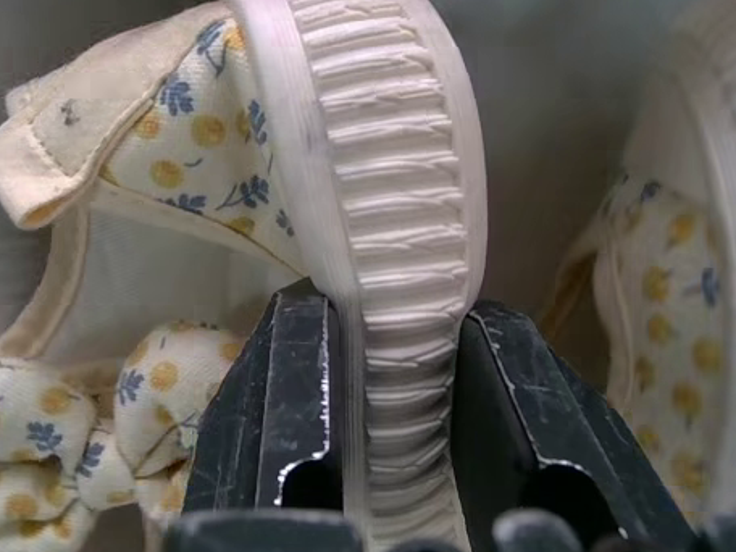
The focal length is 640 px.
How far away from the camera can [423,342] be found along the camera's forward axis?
0.273 feet

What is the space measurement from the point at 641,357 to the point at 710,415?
1.9 cm

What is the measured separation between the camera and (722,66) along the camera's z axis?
0.09m

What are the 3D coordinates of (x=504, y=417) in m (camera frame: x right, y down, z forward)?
(0.014, 0.015, 0.068)

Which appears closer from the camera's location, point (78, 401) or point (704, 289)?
point (704, 289)

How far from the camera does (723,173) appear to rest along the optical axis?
0.09m

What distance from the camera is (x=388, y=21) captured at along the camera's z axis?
0.08m

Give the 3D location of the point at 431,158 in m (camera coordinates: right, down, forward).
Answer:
(0.008, -0.015, 0.082)

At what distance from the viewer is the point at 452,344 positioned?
0.08 m

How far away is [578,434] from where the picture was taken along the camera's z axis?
6.7 centimetres

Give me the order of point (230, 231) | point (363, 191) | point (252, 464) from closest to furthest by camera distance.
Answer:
point (252, 464) < point (363, 191) < point (230, 231)

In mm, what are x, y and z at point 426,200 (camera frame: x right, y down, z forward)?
(7, -10, 82)

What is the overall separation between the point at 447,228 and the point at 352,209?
0.01 meters

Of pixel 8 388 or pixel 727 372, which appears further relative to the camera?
pixel 8 388

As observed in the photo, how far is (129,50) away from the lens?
0.10 metres

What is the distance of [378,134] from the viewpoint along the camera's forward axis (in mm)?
80

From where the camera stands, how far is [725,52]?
0.291ft

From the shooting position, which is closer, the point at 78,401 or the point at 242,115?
the point at 242,115

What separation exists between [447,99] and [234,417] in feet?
0.16

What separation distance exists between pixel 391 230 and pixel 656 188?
47 mm

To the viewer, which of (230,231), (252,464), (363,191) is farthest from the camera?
(230,231)

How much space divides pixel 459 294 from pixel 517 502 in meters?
0.03

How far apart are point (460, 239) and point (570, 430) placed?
2.7 cm
